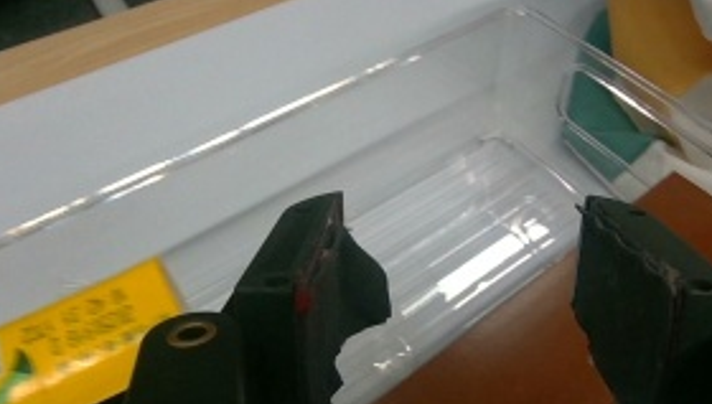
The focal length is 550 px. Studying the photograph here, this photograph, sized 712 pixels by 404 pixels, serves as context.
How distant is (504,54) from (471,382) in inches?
6.67

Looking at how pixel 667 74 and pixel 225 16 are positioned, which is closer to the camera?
pixel 667 74

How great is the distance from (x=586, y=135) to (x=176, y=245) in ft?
0.685

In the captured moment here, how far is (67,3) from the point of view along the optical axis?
160.4 centimetres

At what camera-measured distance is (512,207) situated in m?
0.273

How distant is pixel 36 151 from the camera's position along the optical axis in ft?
1.046

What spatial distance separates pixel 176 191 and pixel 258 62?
6.52 inches

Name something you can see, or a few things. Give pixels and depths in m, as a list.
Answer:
- yellow labelled packet (52, 339): 0.115 m
- brown flat bar (484, 390): 0.154 m

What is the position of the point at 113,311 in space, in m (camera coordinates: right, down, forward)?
(-0.049, 0.023, 0.118)

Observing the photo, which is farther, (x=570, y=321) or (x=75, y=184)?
(x=75, y=184)

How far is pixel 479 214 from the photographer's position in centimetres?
27.1

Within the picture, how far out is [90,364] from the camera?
0.111 meters

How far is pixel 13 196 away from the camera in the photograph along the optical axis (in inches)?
11.78

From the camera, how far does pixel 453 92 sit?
0.263 metres

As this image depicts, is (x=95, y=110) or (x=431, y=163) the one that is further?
(x=95, y=110)

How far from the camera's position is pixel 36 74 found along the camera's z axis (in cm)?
39.5

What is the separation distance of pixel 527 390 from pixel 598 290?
0.078 m

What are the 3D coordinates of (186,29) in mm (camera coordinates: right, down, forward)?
(-122, -126, 422)
